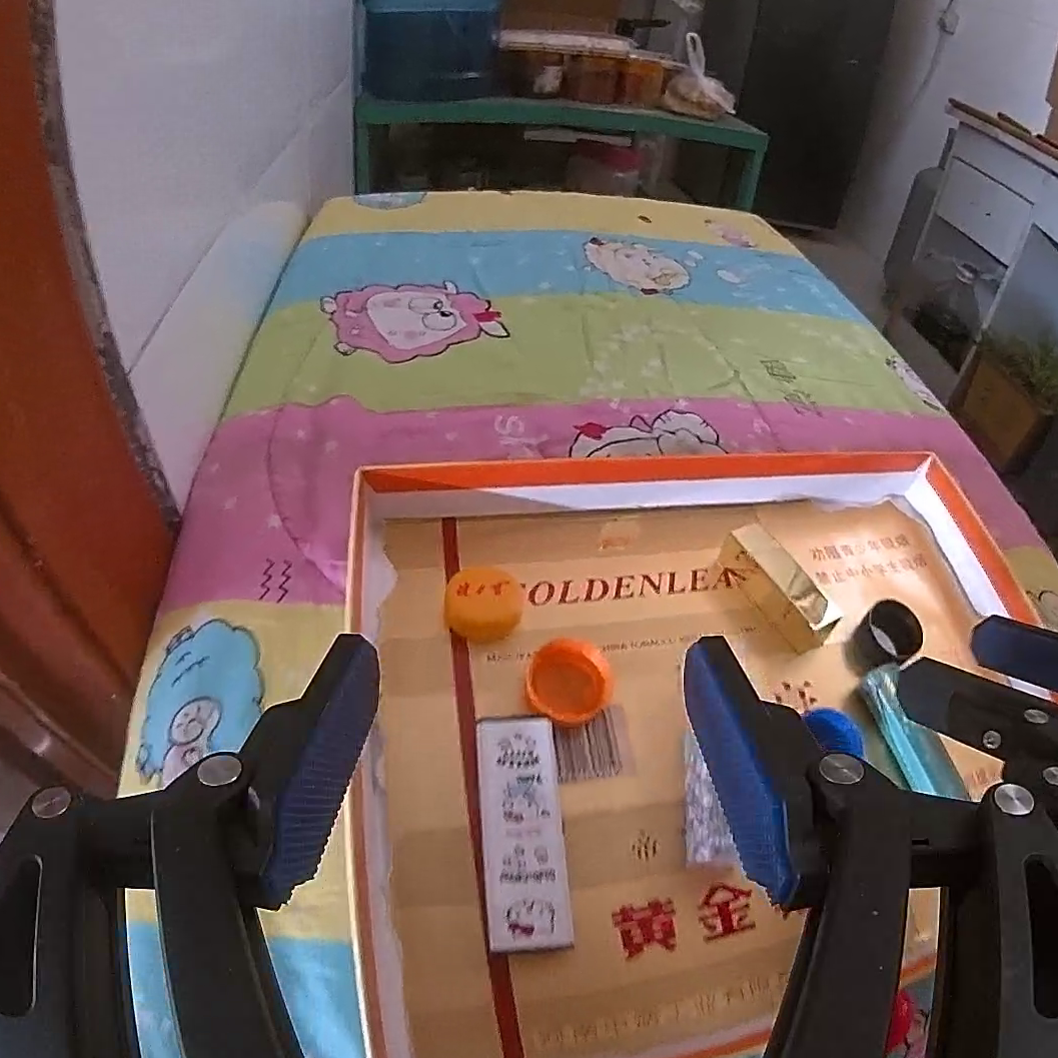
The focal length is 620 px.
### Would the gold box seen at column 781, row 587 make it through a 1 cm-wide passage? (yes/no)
No.

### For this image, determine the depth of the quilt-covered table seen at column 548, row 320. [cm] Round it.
41 cm.

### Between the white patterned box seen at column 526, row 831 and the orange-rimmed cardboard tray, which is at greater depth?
The orange-rimmed cardboard tray.

